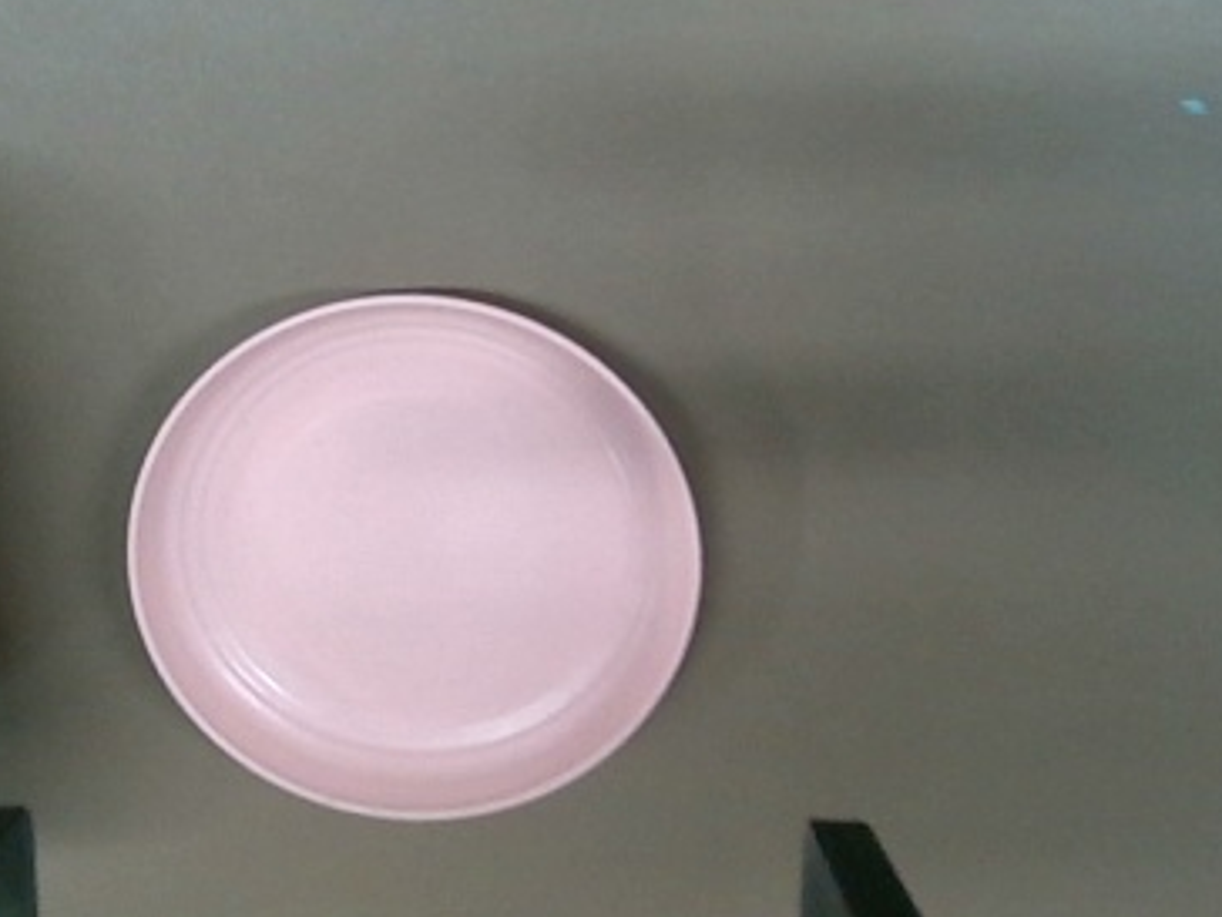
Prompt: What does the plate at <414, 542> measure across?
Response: 20.2 cm

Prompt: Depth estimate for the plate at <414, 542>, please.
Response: 47.2 cm

